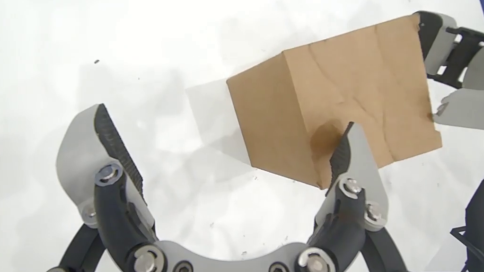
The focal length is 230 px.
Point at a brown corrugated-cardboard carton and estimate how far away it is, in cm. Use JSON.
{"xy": [297, 101], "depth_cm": 11.7}
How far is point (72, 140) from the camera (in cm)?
7.9
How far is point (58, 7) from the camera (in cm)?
14.7
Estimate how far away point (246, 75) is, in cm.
16.1
